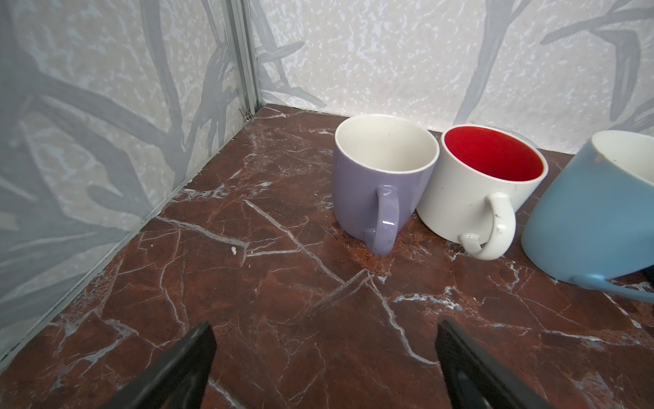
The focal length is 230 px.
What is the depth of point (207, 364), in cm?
9.0
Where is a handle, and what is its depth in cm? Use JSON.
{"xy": [380, 237], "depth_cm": 15.8}
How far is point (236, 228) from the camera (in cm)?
23.2
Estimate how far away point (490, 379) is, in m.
0.07
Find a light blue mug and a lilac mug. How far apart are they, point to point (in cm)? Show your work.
Light blue mug: at (589, 229), depth ≈ 16.9 cm
Lilac mug: at (387, 151), depth ≈ 23.5 cm
Offset in the image plane ≈ 14.8 cm
Depth offset = 23.5 - 16.9 = 6.6 cm
Straight-line distance = √(offset in the image plane² + depth offset²) = √(14.8² + 6.6²) = 16.2 cm
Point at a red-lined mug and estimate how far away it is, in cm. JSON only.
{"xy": [475, 206], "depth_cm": 18.9}
